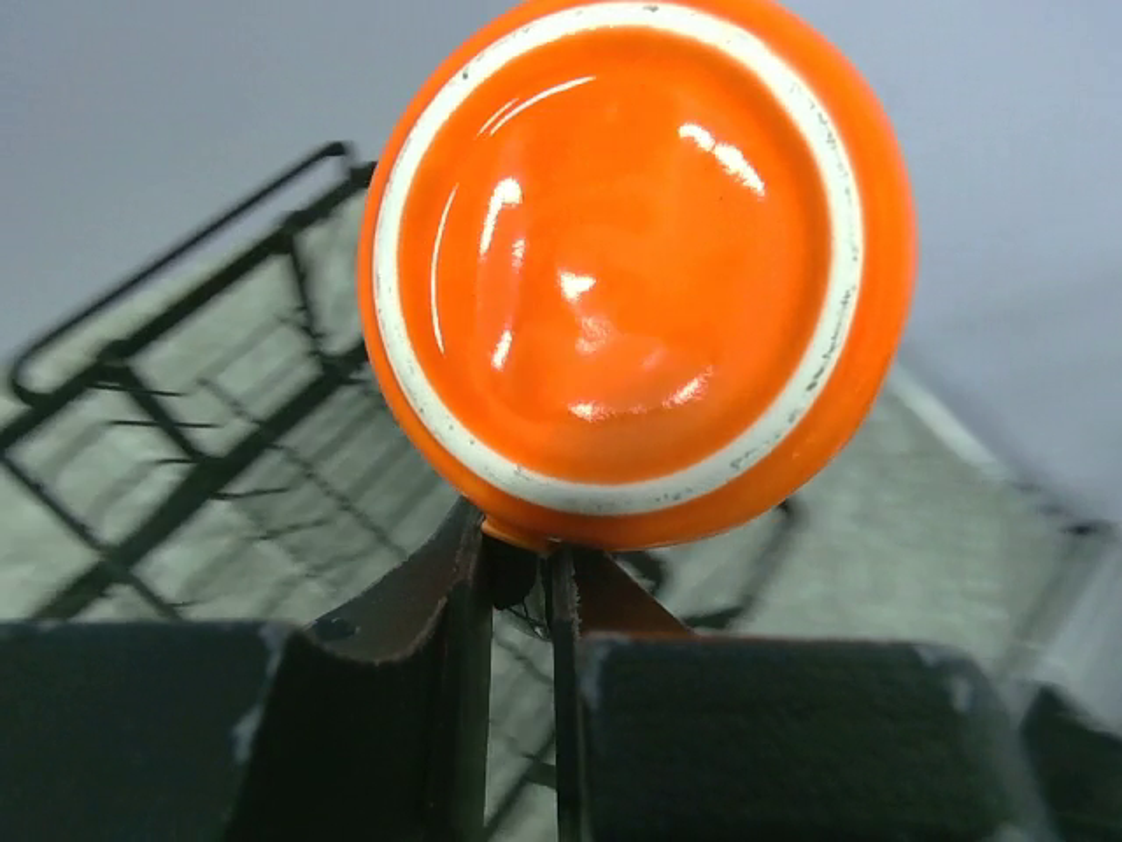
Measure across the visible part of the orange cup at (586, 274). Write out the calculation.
Real size ≈ 8.6 cm
Edge pixels: (358, 274), (912, 274)
Size in the image = 912 − 358 = 554 px
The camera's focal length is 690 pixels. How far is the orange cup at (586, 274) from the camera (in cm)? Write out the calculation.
Distance = focal length × real size ÷ size in the image = 690 × 8.6 ÷ 554 = 10.7 cm
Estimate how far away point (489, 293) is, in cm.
11.1
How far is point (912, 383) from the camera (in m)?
0.657
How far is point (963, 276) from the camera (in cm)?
62.6
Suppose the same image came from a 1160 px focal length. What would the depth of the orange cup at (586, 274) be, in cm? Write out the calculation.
Distance = focal length × real size ÷ size in the image = 1160 × 8.6 ÷ 554 = 18.0 cm
